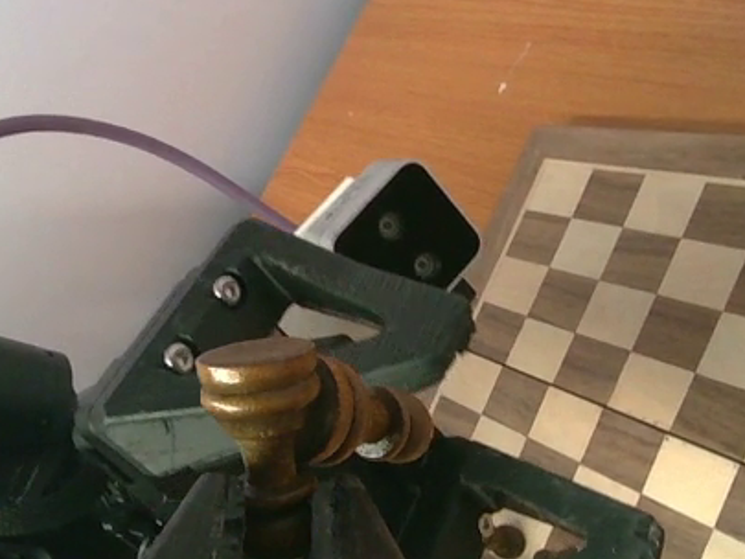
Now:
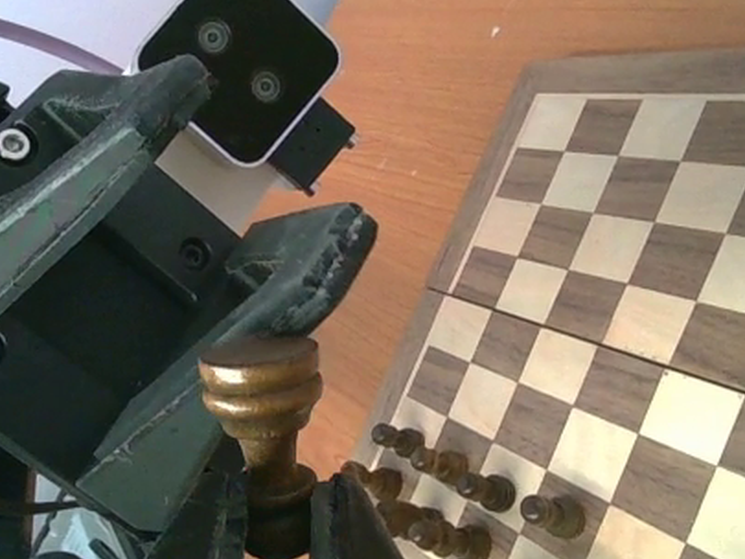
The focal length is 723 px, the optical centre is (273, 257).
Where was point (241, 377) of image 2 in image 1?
moved
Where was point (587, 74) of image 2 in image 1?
[593, 145]
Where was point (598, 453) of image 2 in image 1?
hidden
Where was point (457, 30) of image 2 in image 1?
[465, 83]
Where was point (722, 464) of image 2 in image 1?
[718, 527]
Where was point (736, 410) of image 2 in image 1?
[731, 478]
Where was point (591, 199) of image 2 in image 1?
[597, 266]
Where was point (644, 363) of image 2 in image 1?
[646, 427]
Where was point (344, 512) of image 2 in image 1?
on the gripper
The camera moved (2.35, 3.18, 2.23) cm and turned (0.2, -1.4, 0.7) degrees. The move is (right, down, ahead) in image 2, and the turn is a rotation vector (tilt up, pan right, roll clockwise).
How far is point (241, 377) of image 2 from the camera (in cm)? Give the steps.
Match in image 1: it moved, so can't triangulate
Depth by eye: about 8.6 cm
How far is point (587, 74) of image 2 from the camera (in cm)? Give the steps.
Match in image 1: (593, 145)
Lens distortion: small
Corrected for the turn = (593, 145) rotated by (-0.2, 1.4, -0.7) degrees = (613, 142)
Disparity in y = 142 - 74 = 68 px
Pixels from centre = 142 - 257 = -115 px
Depth = (focal length * move down - pixels from centre * move ahead) / disparity = (723 * 3.18 - (-115) * 2.23) / 68 = (2299.14 - (-256.45)) / 68 = 2555.59 / 68 = 37.6 cm
